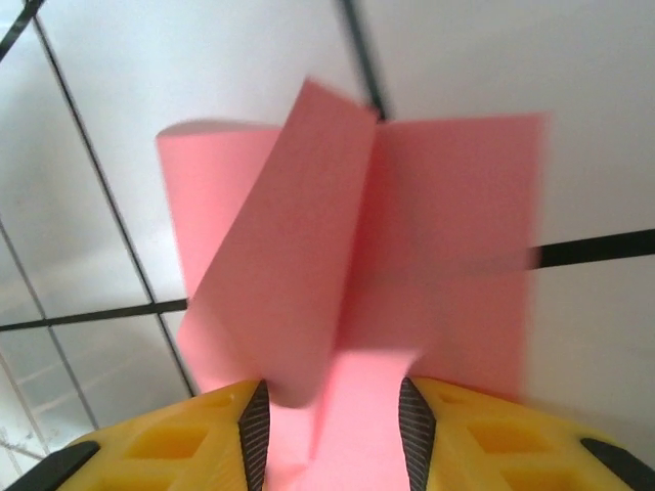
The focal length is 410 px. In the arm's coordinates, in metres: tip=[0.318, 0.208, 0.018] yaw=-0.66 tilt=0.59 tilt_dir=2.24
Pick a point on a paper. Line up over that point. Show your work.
Paper: pixel (355, 256)
Where the gripper would land: (355, 378)
Gap right in the image ≈ 0.000 m
Gap up in the image ≈ 0.032 m
Image right, in the arm's axes = (cos(yaw), sin(yaw)) = (cos(-0.66), sin(-0.66)) = (0.790, -0.613)
Image up, in the arm's axes = (-sin(yaw), cos(yaw)) = (0.613, 0.790)
Move = gap right × image right + gap up × image up = 0.000 × (0.790, -0.613) + 0.032 × (0.613, 0.790) = (0.020, 0.025) m
Target = tip + move = (0.318, 0.208) + (0.020, 0.025) = (0.338, 0.233) m
Distance to move = √(0.020² + 0.025²) = 0.032 m
Lined up before the move (within 0.02 m)? 0.032 ≥ 0.02, so no
